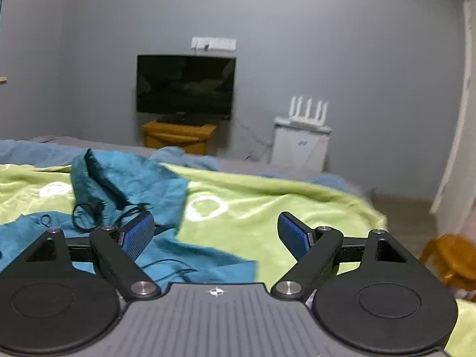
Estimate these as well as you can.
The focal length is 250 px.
the dark television width across:
1.5 feet
range to the dark television:
6.0 feet
